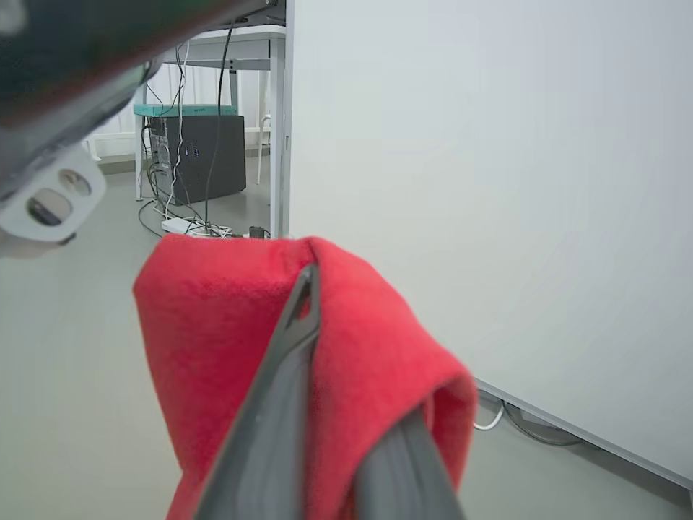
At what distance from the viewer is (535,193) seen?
595 mm

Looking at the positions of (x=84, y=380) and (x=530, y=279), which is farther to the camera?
(x=84, y=380)

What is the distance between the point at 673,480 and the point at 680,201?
48.1 cm

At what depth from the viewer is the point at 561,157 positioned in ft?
1.830

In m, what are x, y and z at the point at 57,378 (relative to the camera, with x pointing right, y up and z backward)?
(-0.658, -0.269, -0.760)

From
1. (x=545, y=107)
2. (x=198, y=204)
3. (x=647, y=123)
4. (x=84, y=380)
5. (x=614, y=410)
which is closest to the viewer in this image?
(x=647, y=123)

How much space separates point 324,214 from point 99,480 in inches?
27.10

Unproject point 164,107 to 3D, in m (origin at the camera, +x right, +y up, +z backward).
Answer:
(-0.841, 0.706, -1.579)

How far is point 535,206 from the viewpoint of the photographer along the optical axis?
1.971 feet

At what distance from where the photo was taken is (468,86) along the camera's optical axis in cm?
60.7

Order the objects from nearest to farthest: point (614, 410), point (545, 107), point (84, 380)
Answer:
point (545, 107)
point (614, 410)
point (84, 380)

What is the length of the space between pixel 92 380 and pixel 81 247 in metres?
0.849

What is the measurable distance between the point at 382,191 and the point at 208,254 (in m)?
0.688

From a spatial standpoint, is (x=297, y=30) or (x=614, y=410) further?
(x=297, y=30)

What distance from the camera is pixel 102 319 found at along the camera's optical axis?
3.155 ft

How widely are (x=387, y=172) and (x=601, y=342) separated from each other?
19.52 inches

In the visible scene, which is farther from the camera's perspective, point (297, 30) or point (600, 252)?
point (297, 30)

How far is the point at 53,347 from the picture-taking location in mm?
847

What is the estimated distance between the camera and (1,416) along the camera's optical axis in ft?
2.143

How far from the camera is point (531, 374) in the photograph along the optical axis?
2.270 feet

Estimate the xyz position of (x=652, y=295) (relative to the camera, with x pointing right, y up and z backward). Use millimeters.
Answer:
(464, -53, -539)

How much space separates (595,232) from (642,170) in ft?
0.348

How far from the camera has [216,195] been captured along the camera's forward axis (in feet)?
7.100
